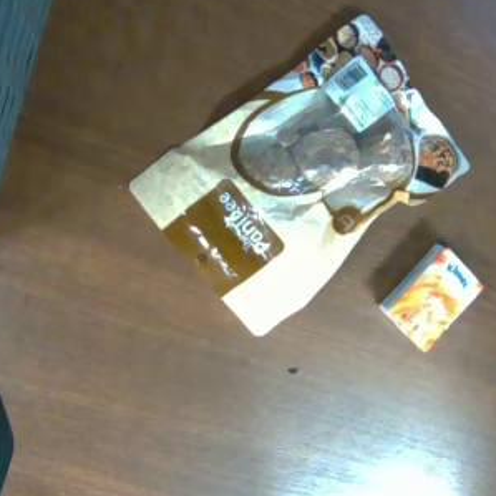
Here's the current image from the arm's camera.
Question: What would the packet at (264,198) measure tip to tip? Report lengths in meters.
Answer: 0.224 meters

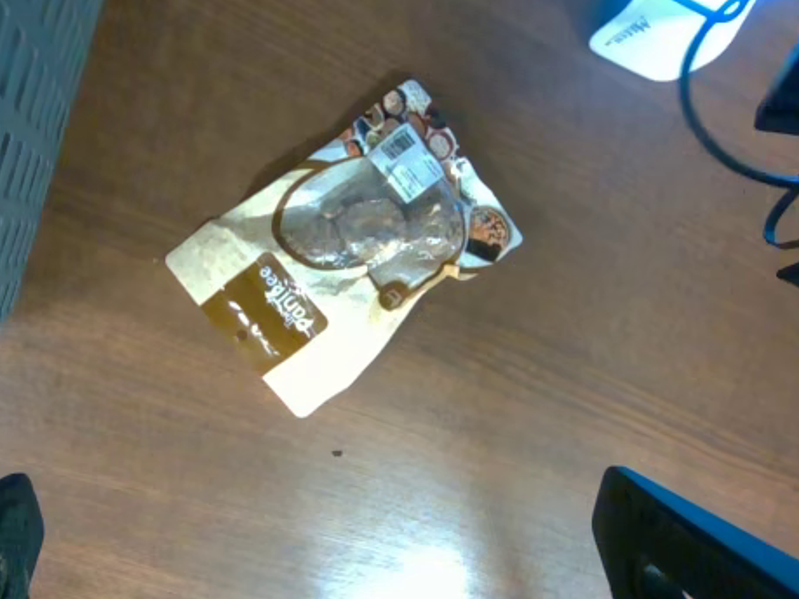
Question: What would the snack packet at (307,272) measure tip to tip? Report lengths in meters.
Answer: 0.222 meters

